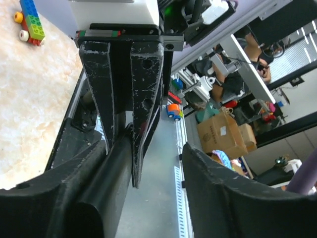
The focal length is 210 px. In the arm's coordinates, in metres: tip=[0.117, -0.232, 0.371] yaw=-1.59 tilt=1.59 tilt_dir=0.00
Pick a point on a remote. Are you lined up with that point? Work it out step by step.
Remote: pixel (113, 168)
Where the gripper would land if lowered vertically: (128, 154)
Gap right in the image ≈ -0.023 m
Gap up in the image ≈ -0.026 m
Image right, in the arm's axes = (cos(yaw), sin(yaw)) = (cos(-1.59), sin(-1.59)) = (-0.019, -1.000)
Image up, in the arm's axes = (-sin(yaw), cos(yaw)) = (1.000, -0.019)
Move = gap right × image right + gap up × image up = -0.023 × (-0.019, -1.000) + (-0.026) × (1.000, -0.019) = (-0.026, 0.023) m
Goal = tip + move = (0.117, -0.232) + (-0.026, 0.023) = (0.091, -0.209) m
Distance to move = √((-0.026)² + 0.023²) = 0.035 m
Lined up (within 0.02 m)? 0.035 ≥ 0.02, so no
